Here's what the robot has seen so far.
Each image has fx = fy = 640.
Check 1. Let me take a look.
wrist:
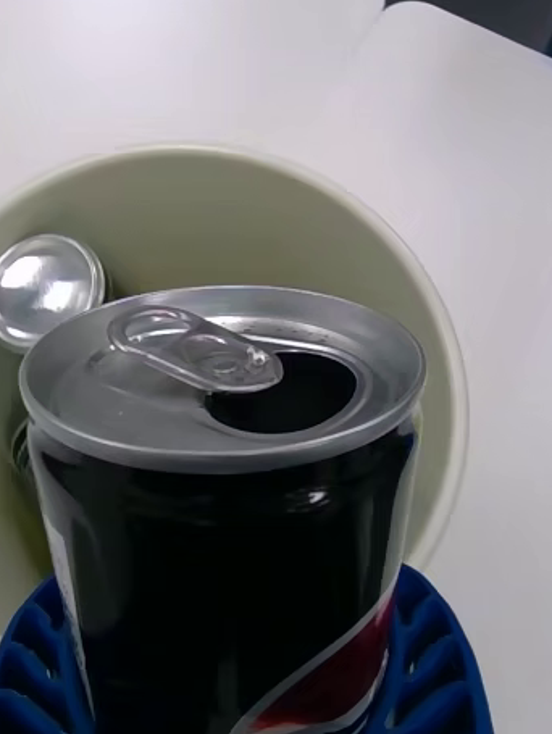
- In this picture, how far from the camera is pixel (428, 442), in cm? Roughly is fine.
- 23 cm
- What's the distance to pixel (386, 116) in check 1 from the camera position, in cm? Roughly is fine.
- 56 cm
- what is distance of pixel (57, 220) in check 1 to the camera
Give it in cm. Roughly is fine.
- 26 cm
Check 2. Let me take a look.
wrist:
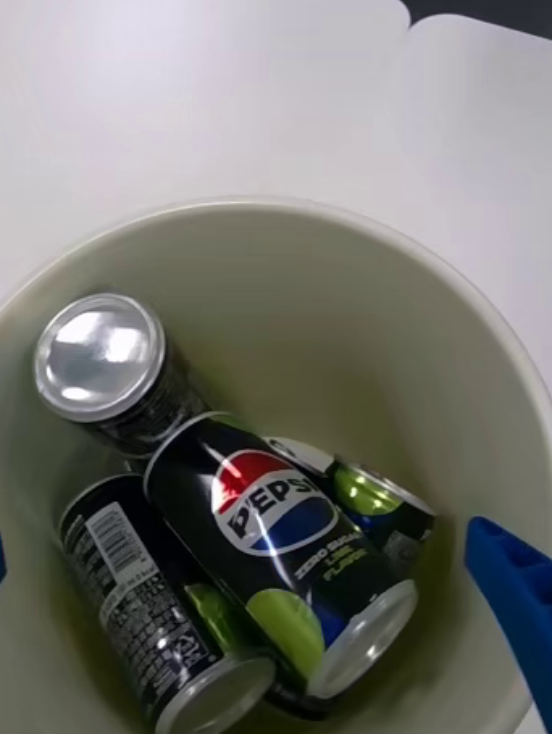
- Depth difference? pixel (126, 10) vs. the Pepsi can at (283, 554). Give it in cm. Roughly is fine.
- 39 cm
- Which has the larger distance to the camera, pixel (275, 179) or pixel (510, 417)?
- pixel (275, 179)
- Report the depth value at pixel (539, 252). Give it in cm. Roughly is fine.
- 48 cm
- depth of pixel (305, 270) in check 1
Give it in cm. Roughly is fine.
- 29 cm
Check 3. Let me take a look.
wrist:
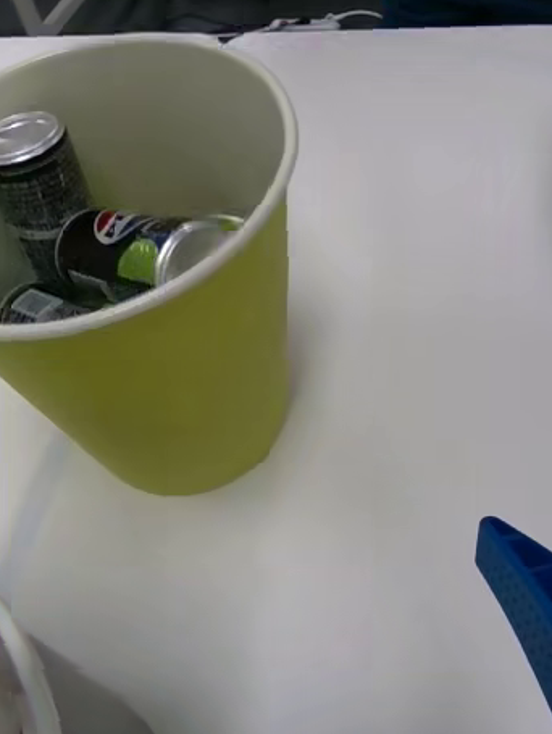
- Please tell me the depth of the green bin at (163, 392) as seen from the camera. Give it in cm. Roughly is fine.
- 30 cm
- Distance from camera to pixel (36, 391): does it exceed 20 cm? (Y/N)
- Y
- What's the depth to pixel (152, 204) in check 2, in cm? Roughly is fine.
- 51 cm
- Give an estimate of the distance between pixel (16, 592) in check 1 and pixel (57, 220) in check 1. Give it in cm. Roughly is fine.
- 15 cm
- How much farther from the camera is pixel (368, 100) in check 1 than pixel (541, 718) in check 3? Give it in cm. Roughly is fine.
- 22 cm
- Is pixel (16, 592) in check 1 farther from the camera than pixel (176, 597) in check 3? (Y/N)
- N
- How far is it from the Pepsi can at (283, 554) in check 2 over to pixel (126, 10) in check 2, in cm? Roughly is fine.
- 59 cm
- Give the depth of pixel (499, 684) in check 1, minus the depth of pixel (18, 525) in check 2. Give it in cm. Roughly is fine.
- 16 cm
